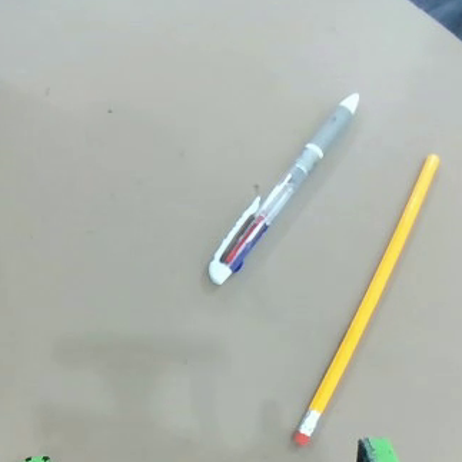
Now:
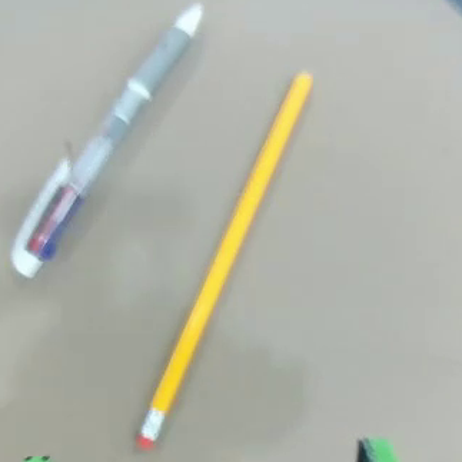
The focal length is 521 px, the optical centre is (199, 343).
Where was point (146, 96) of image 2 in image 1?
[320, 155]
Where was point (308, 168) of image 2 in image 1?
[437, 228]
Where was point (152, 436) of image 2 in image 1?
[308, 433]
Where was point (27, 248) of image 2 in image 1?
[222, 261]
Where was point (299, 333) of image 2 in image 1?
[429, 362]
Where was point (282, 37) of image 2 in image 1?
[416, 125]
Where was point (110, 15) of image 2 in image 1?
[290, 89]
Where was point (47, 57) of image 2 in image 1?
[242, 114]
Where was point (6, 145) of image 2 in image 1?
[208, 176]
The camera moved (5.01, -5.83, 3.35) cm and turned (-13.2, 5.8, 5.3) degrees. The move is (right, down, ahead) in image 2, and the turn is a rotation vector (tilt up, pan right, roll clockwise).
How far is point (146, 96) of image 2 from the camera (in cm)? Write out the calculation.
Same point in image 1: (320, 155)
Lens distortion: too large to triangulate
Estimated depth ~ 20.2 cm
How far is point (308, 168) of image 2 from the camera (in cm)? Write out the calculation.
Same point in image 1: (437, 228)
Lens distortion: too large to triangulate
Estimated depth ~ 23.2 cm
